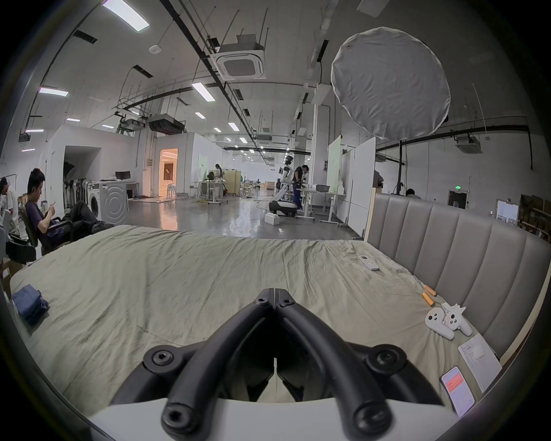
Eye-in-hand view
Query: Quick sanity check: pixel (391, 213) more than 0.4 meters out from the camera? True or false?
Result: True.
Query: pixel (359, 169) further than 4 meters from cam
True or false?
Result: False.
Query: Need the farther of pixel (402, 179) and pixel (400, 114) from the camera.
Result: pixel (402, 179)
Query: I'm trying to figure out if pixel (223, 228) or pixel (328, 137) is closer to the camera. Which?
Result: pixel (223, 228)
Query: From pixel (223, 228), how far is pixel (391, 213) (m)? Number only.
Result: 2.70
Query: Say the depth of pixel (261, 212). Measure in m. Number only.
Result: 4.48
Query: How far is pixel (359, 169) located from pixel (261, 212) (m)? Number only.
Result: 2.74
